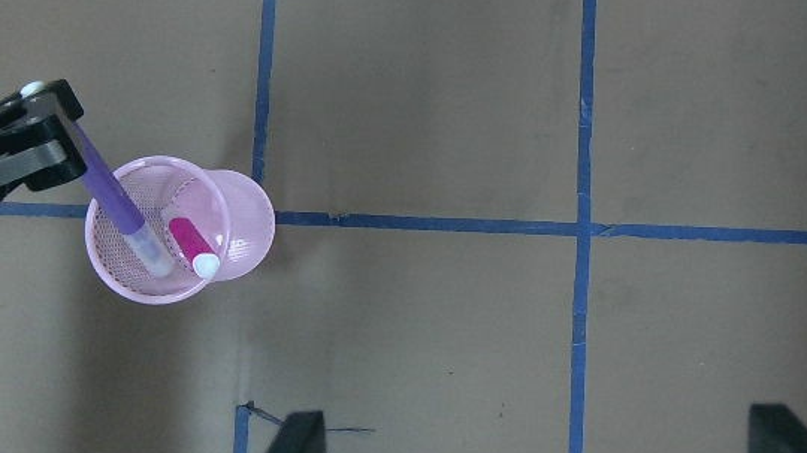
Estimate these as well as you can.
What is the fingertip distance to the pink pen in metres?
~0.345 metres
